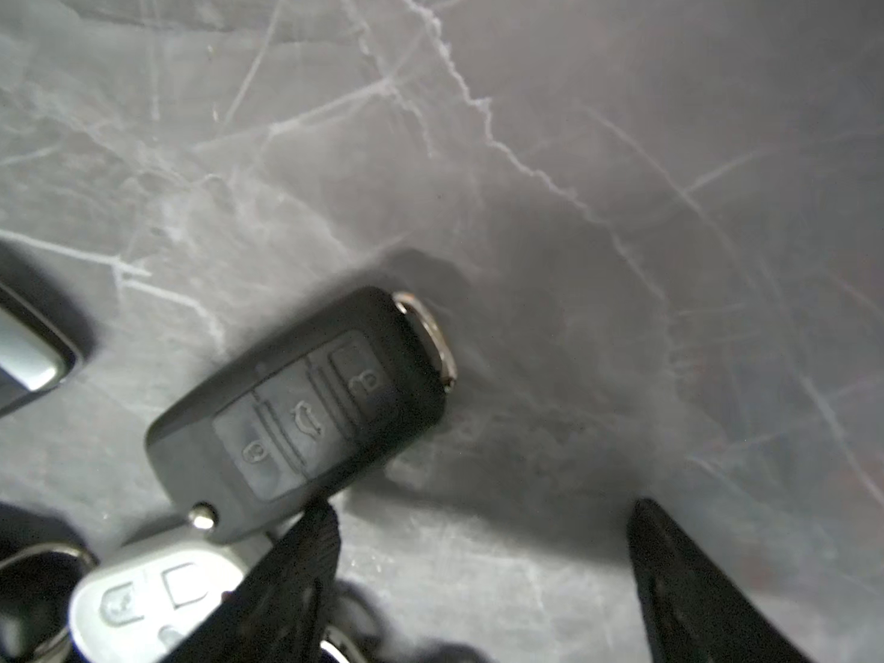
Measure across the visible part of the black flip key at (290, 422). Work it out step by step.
True span ≈ 6.7 cm
Endpoints: (171, 497), (439, 330)
Span in the image = sqrt((439 - 171)^2 + (497 - 330)^2) = 316 px
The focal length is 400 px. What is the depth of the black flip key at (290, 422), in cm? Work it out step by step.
Distance from the camera = focal length * true span / span in the image = 400 * 6.7 / 316 = 8.5 cm
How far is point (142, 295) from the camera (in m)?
0.10
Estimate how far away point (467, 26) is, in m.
0.08
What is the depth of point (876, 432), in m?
0.09
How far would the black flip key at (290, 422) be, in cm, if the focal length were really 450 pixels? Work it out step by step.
Distance from the camera = focal length * true span / span in the image = 450 * 6.7 / 316 = 9.5 cm
